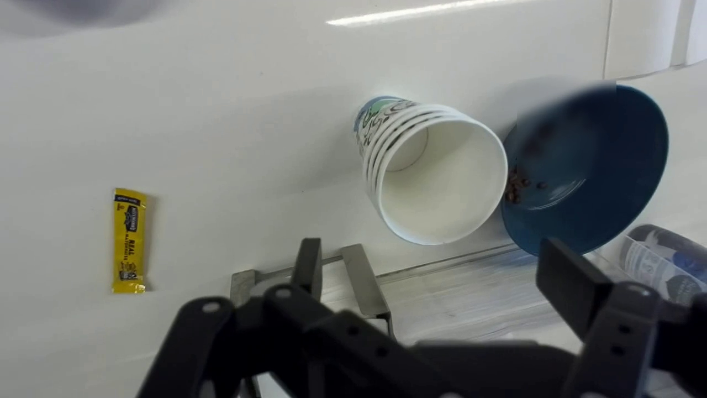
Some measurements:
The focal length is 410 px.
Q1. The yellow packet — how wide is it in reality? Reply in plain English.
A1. A grasp on the yellow packet requires a jaw opening of about 2.7 cm.

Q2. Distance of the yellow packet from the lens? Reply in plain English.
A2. The camera sees the yellow packet at a depth of 37.0 cm.

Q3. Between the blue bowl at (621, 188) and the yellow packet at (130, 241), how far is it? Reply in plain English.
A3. A string stretched from the yellow packet to the blue bowl would measure 48.9 cm.

